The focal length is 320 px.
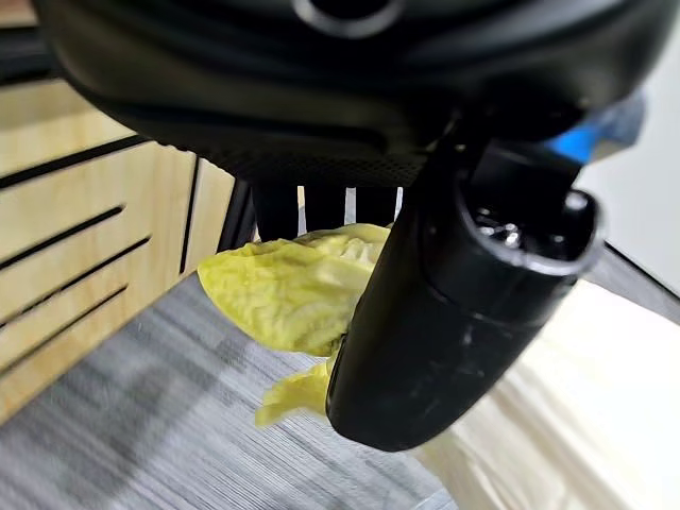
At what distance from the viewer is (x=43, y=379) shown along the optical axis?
499 millimetres

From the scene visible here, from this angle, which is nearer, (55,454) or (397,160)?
(397,160)

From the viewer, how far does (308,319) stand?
0.311 feet

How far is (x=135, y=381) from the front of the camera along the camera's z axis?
632 mm

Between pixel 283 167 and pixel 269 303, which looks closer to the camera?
pixel 283 167

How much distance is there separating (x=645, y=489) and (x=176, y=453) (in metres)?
0.718

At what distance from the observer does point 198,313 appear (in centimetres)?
76.3

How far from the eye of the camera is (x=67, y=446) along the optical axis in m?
0.533

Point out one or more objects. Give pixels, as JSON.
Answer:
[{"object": "leaves", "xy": [292, 291]}]

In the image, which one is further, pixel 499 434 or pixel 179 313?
pixel 179 313

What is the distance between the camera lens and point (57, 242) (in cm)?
36.3

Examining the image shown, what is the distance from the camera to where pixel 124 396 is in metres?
0.609

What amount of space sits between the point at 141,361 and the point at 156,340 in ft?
0.166

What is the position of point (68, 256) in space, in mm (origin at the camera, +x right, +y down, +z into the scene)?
(-346, -14, 388)

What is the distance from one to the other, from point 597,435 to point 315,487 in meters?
0.726

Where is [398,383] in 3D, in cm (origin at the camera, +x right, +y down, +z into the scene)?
(0.9, 2.4, 6.7)

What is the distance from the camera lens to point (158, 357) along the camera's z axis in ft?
2.214

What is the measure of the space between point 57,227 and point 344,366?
42.7cm
